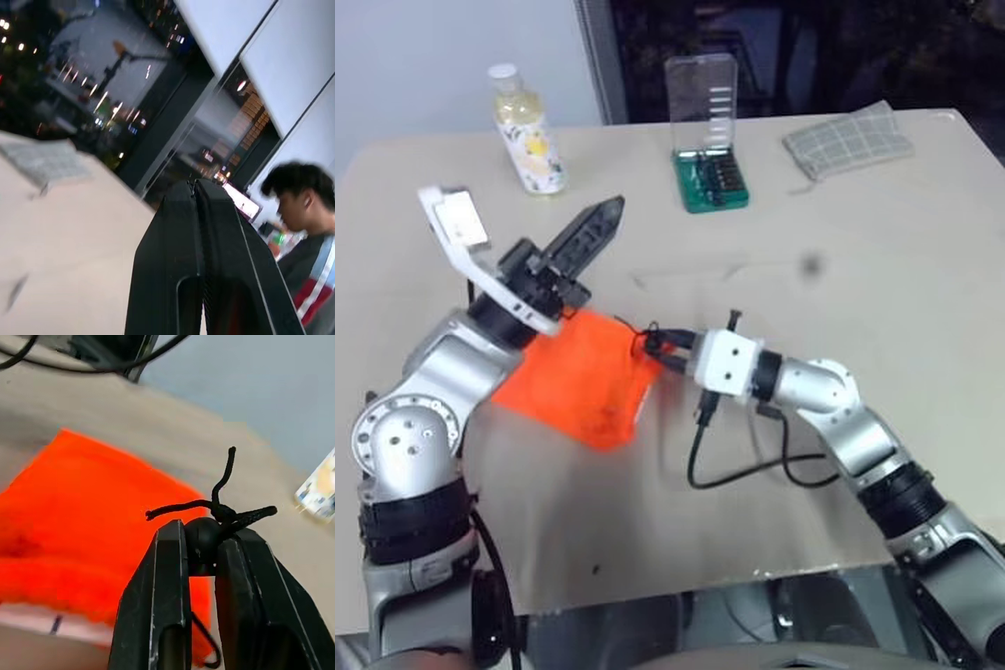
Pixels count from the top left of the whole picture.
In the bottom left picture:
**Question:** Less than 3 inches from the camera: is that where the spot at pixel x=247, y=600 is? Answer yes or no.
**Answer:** yes

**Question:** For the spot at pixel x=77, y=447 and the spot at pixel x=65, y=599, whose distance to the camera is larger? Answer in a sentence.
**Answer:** The spot at pixel x=77, y=447, it's more distant.

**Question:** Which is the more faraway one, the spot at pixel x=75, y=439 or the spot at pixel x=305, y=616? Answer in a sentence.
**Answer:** The spot at pixel x=75, y=439 sits farther back.

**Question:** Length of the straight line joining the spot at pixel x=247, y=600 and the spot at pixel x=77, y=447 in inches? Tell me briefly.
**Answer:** Just about 8.7 inches.

